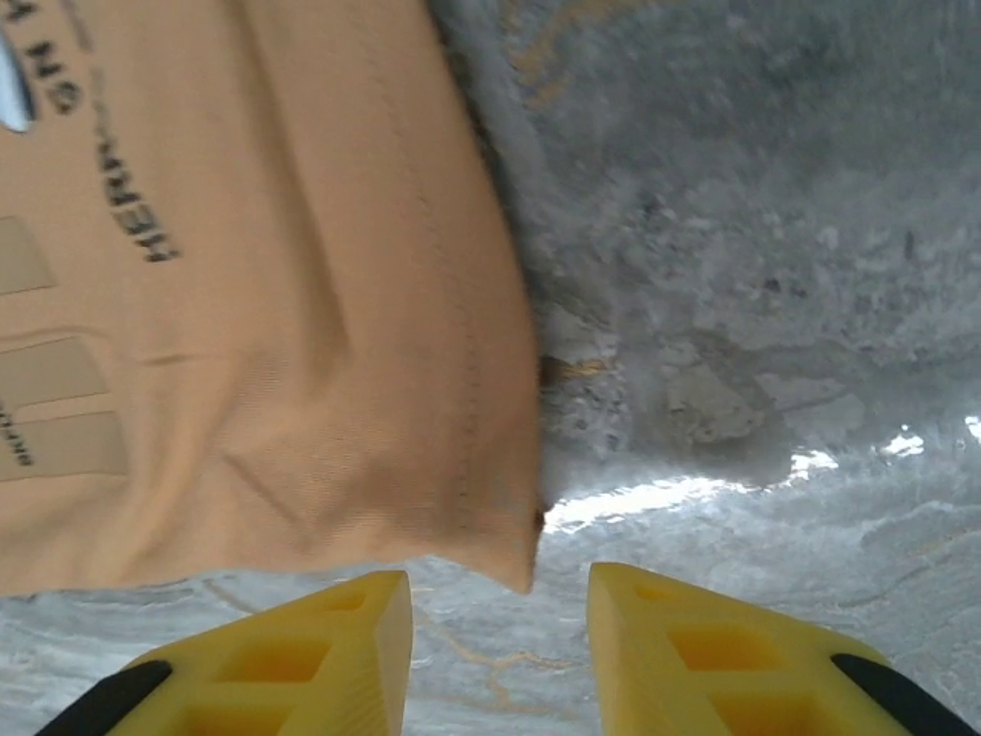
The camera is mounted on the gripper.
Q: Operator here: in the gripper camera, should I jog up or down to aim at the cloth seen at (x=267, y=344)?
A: Up.
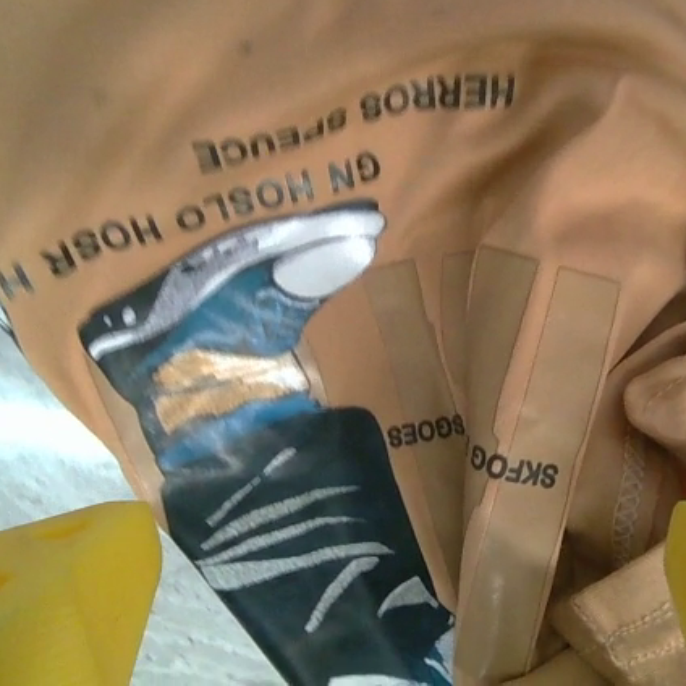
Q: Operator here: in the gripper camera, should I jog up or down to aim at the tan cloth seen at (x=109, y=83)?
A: Up.
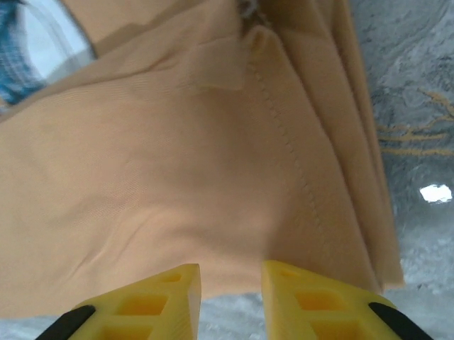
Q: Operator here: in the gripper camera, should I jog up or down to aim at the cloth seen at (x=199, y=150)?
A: Up.
